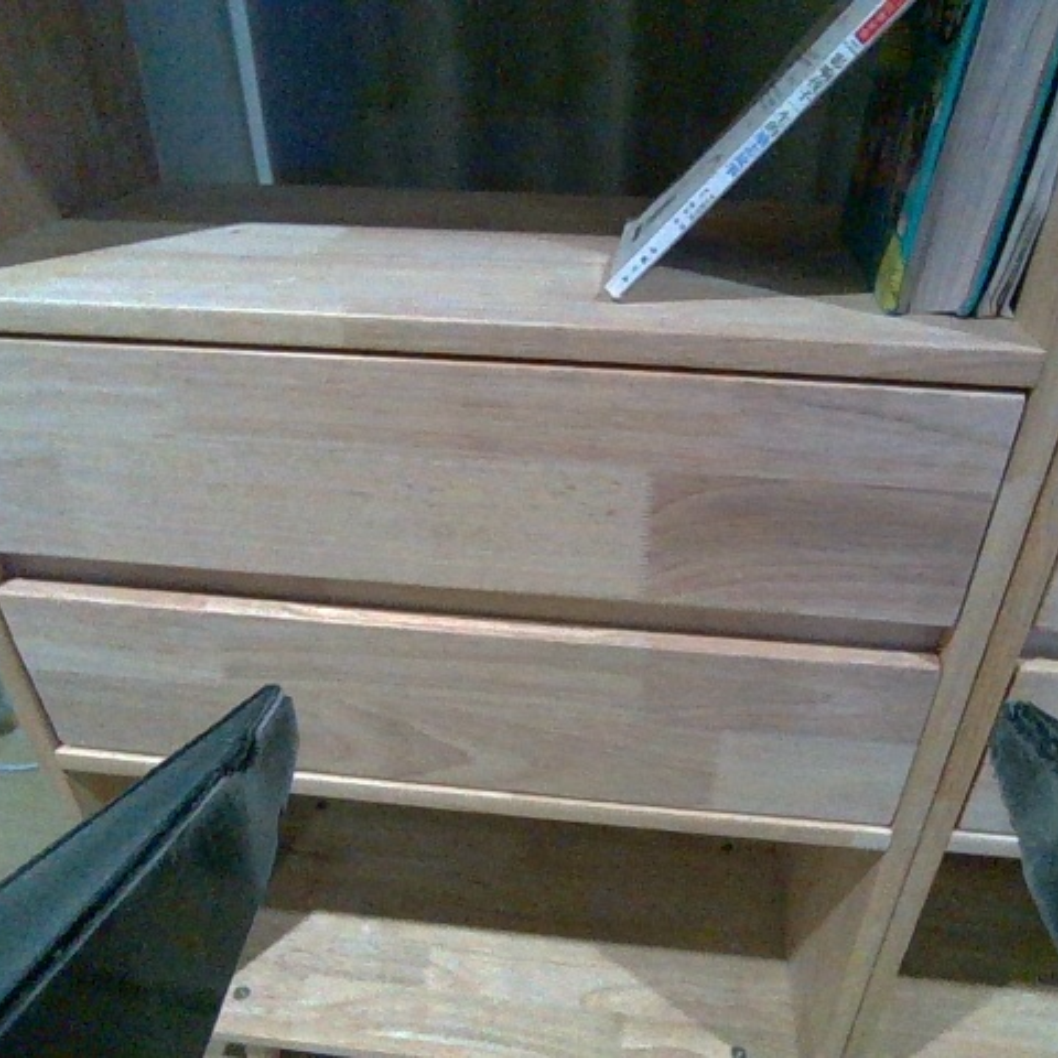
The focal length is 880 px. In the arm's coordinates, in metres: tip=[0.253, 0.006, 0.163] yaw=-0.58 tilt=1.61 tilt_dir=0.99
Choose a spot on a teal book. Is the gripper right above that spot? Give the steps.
Teal book: pixel (973, 144)
Where the gripper would land: (613, 1045)
Offset right in the image: about 0.167 m
Offset up in the image: about 0.328 m
Image right, in the arm's axes = (cos(yaw), sin(yaw)) = (cos(-0.58), sin(-0.58)) = (0.836, -0.548)
Image up, in the arm's axes = (-sin(yaw), cos(yaw)) = (0.548, 0.836)
Move = offset right * image right + offset up * image up = 0.167 * (0.836, -0.548) + 0.328 * (0.548, 0.836) = (0.319, 0.183) m
Goal = tip + move = (0.253, 0.006) + (0.319, 0.183) = (0.572, 0.189) m
Length of the move = sqrt(0.319^2 + 0.183^2) = 0.368 m
Lined up (within 0.02 m)? 0.368 >= 0.02, so no
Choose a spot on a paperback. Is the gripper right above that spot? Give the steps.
Paperback: pixel (763, 137)
Where the gripper would land: (613, 1045)
Offset right in the image: about 0.077 m
Offset up in the image: about 0.331 m
Image right, in the arm's axes = (cos(yaw), sin(yaw)) = (cos(-0.58), sin(-0.58)) = (0.836, -0.548)
Image up, in the arm's axes = (-sin(yaw), cos(yaw)) = (0.548, 0.836)
Move = offset right * image right + offset up * image up = 0.077 * (0.836, -0.548) + 0.331 * (0.548, 0.836) = (0.246, 0.235) m
Goal = tip + move = (0.253, 0.006) + (0.246, 0.235) = (0.499, 0.241) m
Length of the move = sqrt(0.246^2 + 0.235^2) = 0.340 m
Lined up (within 0.02 m)? 0.340 >= 0.02, so no
